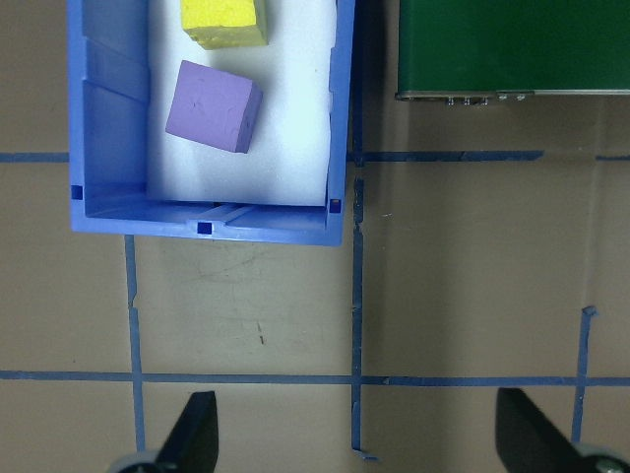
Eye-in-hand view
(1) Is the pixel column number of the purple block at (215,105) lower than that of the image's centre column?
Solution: yes
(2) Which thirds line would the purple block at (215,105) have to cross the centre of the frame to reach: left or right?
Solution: right
